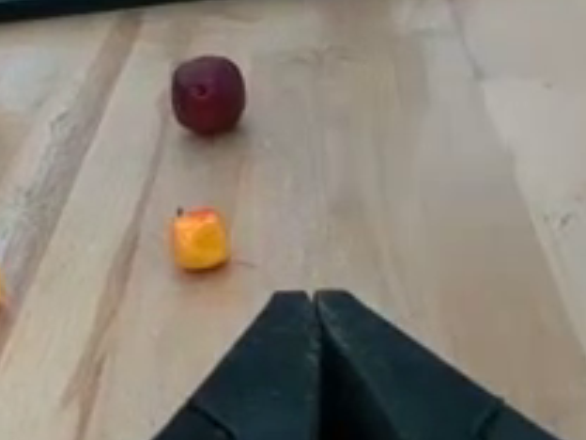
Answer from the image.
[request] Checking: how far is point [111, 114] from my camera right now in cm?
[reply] 58
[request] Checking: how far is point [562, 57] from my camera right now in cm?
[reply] 57
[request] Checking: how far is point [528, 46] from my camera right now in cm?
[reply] 60
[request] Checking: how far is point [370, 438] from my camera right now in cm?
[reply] 8
